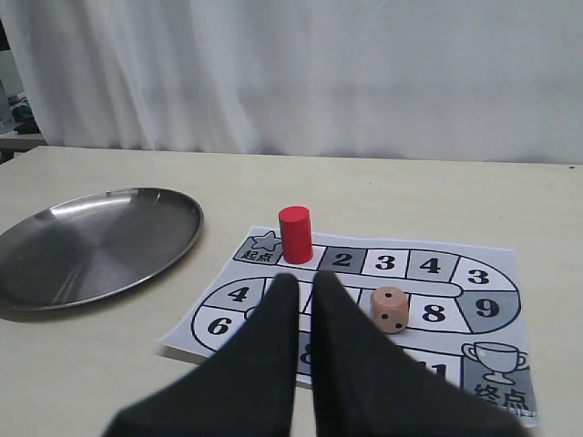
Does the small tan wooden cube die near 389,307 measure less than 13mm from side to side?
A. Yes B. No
B. No

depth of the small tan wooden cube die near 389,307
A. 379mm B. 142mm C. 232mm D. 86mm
A. 379mm

